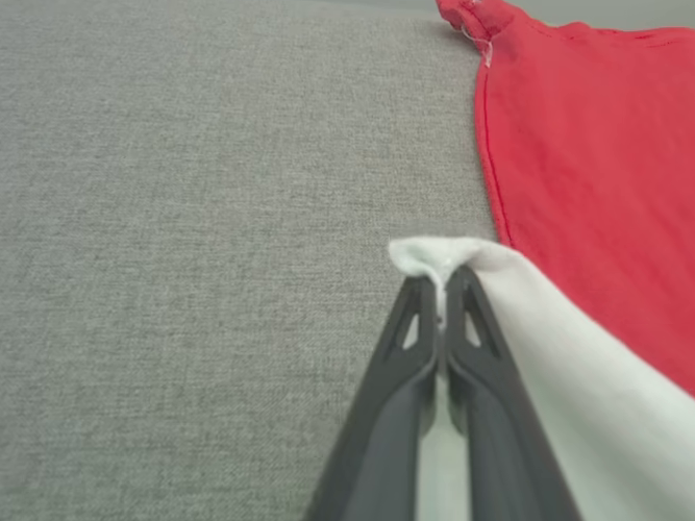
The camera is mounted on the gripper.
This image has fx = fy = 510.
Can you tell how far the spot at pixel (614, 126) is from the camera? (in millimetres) 232 mm from the camera.
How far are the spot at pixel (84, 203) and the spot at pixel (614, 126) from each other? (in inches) approx 9.1 in
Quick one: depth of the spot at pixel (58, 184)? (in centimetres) Maybe 19.6 cm.
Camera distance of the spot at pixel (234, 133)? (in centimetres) The spot at pixel (234, 133) sits about 21.6 cm away.
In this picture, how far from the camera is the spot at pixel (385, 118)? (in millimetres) Approximately 226 mm.
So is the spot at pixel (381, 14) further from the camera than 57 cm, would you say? No
